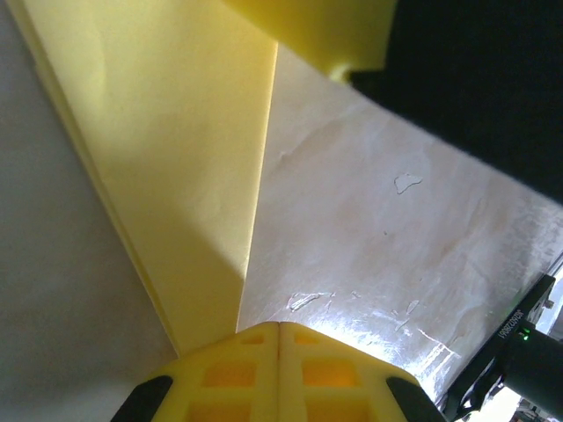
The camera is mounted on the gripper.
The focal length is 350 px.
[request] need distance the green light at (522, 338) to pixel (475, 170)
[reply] 25.5 cm.
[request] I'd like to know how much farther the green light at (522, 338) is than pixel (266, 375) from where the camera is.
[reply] 24.9 cm.
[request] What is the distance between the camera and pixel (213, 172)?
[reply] 6.8 cm.
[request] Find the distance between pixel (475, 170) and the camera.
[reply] 14.9 cm.
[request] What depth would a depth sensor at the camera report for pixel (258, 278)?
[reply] 8.7 cm.
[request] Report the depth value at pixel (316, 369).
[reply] 7.2 cm.
